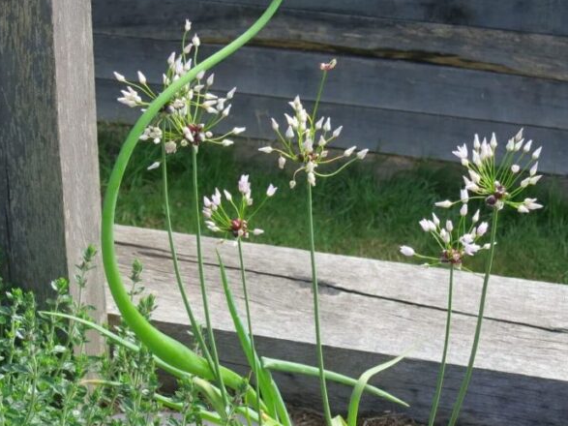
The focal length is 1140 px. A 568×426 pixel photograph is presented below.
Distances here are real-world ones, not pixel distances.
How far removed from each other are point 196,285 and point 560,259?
1598mm

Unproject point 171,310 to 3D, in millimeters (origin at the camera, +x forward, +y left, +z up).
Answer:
(2611, 258, -223)

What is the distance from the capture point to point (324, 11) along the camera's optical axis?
156 inches

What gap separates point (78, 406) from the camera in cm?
211

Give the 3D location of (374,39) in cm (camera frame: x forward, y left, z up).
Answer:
(394, -32, 60)

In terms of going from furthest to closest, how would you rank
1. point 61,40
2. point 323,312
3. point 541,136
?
point 541,136, point 323,312, point 61,40

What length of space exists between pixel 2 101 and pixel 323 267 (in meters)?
0.93

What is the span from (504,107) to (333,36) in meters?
0.64

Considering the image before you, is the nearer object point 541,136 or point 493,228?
point 493,228

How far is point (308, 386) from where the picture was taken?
2.54 m

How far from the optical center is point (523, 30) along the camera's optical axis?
3.82 m

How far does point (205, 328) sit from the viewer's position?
2.49 m

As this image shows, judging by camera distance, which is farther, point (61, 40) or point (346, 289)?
point (346, 289)

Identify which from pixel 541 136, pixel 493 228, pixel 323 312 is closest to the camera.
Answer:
pixel 493 228

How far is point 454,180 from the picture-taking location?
4.12 m

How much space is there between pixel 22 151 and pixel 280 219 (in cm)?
183

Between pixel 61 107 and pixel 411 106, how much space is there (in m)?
1.99

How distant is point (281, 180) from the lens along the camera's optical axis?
4175 mm

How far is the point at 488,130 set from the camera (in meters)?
3.98

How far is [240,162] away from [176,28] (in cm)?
57

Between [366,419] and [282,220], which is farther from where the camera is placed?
[282,220]

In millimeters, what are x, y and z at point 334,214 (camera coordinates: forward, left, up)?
(4060, -180, -5)

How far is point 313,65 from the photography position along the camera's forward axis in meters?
4.02
